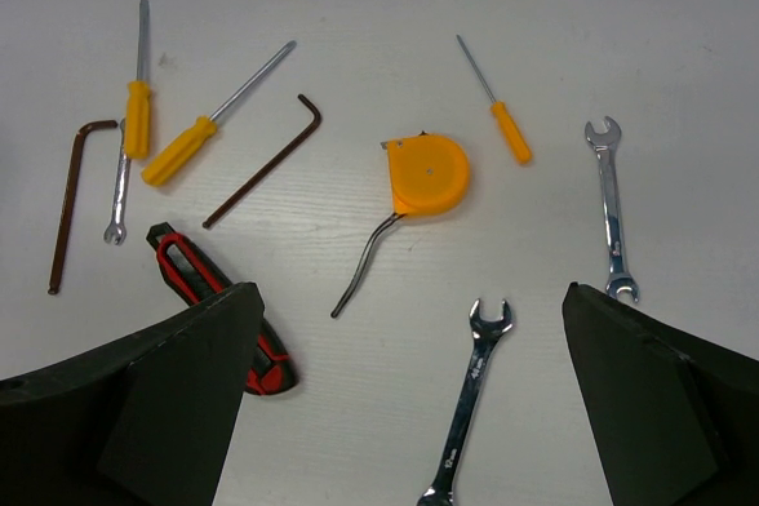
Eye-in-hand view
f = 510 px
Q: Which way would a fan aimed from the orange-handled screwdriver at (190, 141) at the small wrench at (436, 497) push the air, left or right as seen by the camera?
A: right
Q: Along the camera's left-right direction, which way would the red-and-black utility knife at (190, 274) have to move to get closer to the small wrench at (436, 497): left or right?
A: right
